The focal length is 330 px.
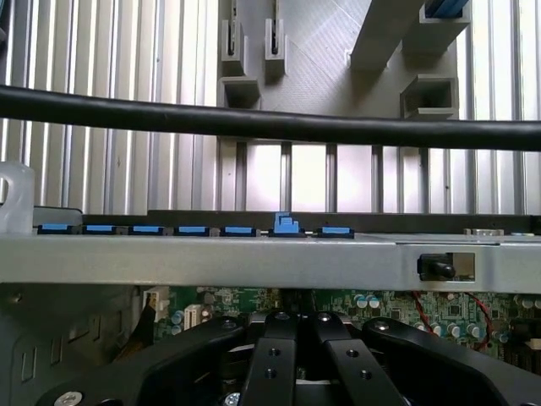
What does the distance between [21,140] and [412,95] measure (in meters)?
0.345

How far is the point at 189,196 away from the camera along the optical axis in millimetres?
291

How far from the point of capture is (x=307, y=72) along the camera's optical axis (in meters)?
0.288

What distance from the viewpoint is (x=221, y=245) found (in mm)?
117

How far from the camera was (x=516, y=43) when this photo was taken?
0.951 ft

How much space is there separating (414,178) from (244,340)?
23.1cm

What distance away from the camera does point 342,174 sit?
28.8 centimetres

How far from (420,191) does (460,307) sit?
0.098m

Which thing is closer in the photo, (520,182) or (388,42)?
(388,42)

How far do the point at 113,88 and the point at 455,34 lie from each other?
292 millimetres

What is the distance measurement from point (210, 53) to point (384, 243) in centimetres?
25.5

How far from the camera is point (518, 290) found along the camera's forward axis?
112mm

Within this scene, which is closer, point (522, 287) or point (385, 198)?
point (522, 287)

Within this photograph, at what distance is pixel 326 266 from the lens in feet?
0.378

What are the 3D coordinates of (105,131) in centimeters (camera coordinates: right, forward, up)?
(-14.9, 29.8, 6.8)

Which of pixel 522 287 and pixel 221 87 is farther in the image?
pixel 221 87

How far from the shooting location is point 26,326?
0.148 metres

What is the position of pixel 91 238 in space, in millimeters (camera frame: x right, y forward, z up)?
(-65, 120, -11)

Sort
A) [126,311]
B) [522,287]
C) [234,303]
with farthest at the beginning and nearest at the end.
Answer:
[234,303] > [126,311] > [522,287]

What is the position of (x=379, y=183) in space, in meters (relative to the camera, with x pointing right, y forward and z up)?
(0.095, 0.287, 0.020)

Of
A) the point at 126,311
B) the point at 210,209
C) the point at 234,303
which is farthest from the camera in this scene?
the point at 210,209

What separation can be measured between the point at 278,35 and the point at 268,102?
0.053m

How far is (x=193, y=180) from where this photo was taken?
0.957 feet
